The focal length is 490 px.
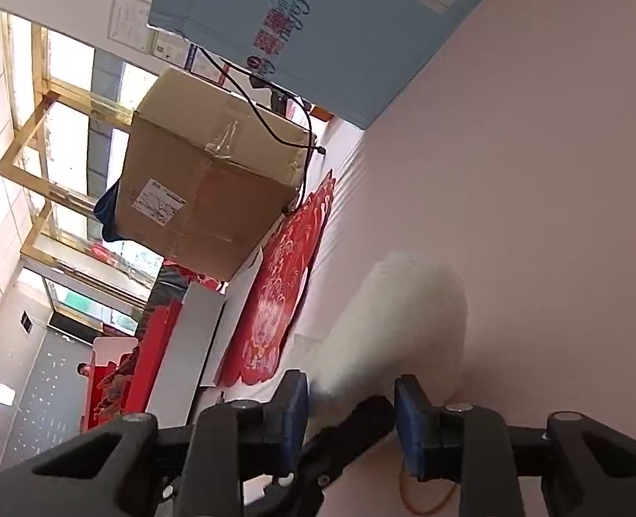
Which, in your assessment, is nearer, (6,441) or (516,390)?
(516,390)

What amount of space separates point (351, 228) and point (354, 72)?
0.166 metres

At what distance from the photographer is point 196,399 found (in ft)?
2.702

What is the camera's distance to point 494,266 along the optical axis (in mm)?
225

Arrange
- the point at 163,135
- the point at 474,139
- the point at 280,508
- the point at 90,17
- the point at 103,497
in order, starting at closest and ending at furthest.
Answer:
the point at 103,497 < the point at 280,508 < the point at 474,139 < the point at 163,135 < the point at 90,17

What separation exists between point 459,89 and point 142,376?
2.291 ft

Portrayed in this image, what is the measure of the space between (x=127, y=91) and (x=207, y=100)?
9.426ft

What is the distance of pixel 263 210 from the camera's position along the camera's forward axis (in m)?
0.815

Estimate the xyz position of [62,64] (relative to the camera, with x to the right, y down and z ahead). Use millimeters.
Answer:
(-1832, -1367, 2992)

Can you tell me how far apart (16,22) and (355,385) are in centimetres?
347.4

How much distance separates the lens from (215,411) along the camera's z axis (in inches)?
3.79

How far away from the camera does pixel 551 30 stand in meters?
0.253

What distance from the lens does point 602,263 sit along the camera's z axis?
16.1cm

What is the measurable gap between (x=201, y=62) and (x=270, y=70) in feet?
5.842

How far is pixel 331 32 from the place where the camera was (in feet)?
1.469

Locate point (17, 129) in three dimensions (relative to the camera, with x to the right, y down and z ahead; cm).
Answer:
(-244.1, -104.2, 338.2)

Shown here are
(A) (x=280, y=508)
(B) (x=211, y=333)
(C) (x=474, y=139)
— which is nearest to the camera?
(A) (x=280, y=508)

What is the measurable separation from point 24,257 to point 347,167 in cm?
503.4

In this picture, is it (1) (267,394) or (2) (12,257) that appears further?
(2) (12,257)

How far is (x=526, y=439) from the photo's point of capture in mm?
87

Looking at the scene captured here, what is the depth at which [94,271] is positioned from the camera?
4750 mm

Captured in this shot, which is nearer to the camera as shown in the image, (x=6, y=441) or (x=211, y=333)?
(x=211, y=333)

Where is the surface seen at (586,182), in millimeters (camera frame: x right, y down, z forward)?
(112, -32, 184)
